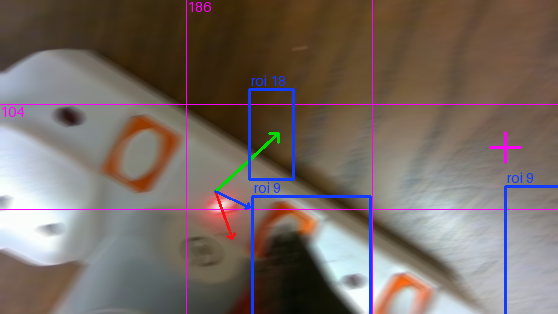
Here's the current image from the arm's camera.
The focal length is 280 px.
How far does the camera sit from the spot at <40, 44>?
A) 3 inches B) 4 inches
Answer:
B)
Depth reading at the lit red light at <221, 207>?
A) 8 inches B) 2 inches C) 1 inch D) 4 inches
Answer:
D)
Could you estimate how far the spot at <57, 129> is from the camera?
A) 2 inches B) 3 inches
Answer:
B)
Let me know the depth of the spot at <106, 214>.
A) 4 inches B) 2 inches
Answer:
A)
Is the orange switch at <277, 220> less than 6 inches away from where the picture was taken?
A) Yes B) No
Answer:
A)
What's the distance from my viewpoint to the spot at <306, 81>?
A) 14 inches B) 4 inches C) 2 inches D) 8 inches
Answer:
B)
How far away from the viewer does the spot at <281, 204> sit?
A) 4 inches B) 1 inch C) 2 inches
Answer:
A)
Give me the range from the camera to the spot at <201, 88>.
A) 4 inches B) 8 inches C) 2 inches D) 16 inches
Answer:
A)
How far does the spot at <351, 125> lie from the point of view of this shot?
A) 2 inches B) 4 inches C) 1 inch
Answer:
B)
